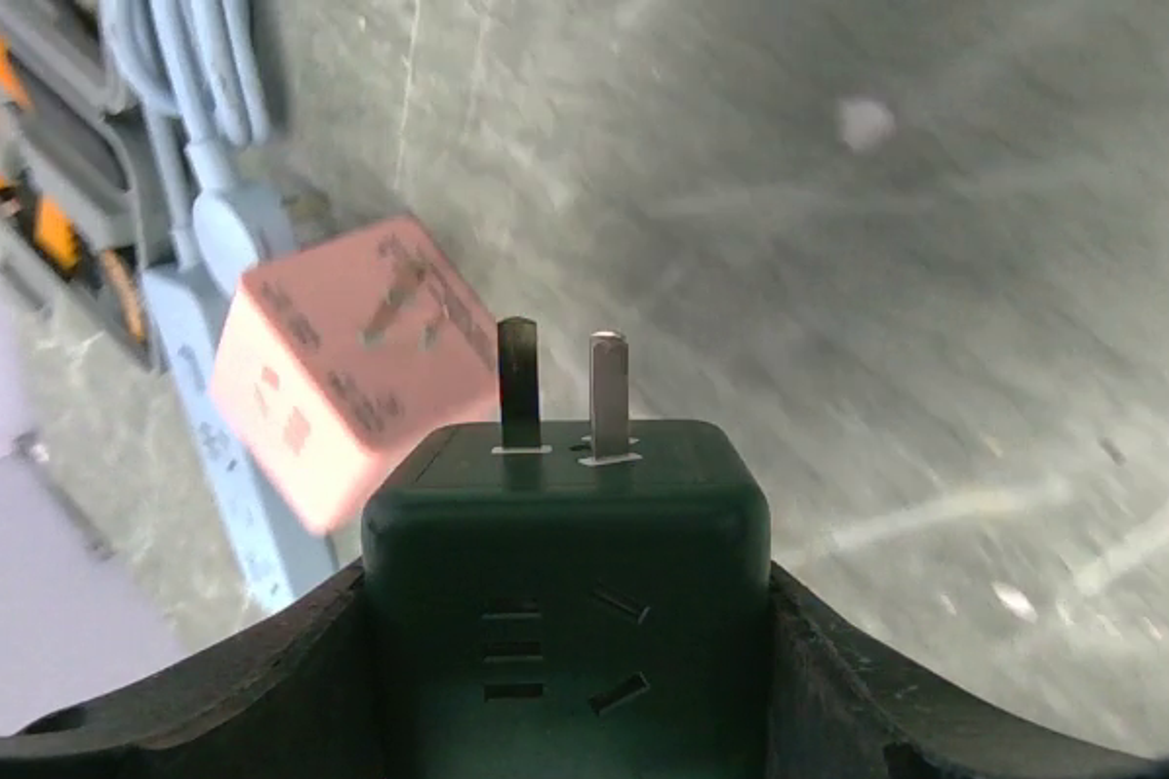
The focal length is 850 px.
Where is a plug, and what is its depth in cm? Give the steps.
Pixel: (566, 535)
Opposite edges: (365, 589), (765, 589)
Size in pixels = 765 - 365 = 400 px
True size: about 5.4 cm
Distance from the camera = focal length * true size / size in pixels = 850 * 5.4 / 400 = 11.5 cm
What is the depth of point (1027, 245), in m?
0.150
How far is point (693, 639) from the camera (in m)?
0.113
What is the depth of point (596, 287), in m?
0.219
